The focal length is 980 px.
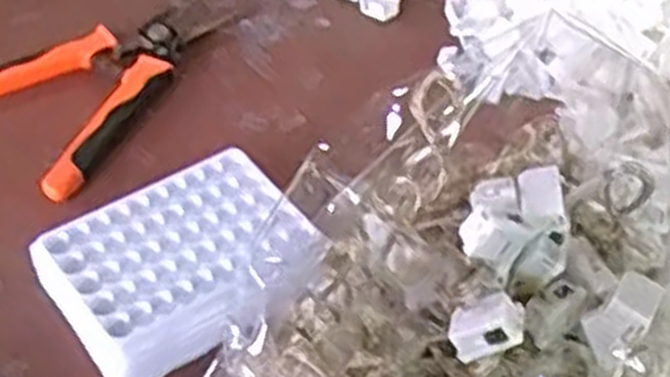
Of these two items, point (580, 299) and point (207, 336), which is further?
point (207, 336)

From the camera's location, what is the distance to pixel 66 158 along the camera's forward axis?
58.5 cm

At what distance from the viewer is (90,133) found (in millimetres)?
606

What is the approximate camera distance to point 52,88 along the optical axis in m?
0.641

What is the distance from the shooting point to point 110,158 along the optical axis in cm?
59.8

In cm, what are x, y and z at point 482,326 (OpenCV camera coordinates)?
(5.5, 5.2, 36.5)

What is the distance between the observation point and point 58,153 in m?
0.597

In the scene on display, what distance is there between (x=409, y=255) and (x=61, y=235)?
205 mm

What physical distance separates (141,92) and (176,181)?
108 mm

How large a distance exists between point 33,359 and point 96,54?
9.23 inches

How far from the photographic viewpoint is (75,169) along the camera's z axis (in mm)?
585

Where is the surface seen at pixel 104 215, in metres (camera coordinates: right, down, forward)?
(-0.123, 0.014, 0.524)

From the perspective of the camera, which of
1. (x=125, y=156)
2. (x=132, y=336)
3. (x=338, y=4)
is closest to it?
(x=132, y=336)

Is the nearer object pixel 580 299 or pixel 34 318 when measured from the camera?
pixel 580 299

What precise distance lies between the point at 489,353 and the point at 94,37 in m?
0.406

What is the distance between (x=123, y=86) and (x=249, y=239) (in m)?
0.169

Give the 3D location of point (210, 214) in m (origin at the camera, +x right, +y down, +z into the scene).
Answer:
(-0.067, 0.014, 0.529)

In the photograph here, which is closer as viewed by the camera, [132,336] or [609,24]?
[132,336]

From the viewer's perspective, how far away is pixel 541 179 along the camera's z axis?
0.406 metres

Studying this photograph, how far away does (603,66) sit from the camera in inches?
23.59

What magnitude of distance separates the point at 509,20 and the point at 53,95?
0.307 m

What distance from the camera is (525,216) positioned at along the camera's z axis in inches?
15.80

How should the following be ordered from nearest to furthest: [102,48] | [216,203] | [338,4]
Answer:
1. [216,203]
2. [102,48]
3. [338,4]
